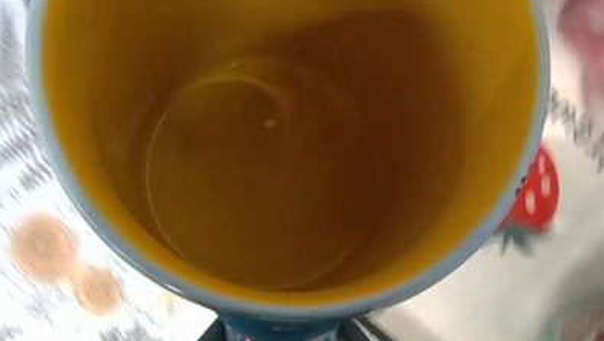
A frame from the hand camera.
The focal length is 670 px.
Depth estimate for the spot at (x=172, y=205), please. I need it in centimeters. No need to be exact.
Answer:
roughly 15 cm
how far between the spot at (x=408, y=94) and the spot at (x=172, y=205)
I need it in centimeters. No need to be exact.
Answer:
roughly 6 cm
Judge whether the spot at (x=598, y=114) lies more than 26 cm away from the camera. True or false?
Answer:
true
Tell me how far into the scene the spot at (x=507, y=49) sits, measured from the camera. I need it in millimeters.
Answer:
roughly 111 mm
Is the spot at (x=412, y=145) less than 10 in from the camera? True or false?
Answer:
true
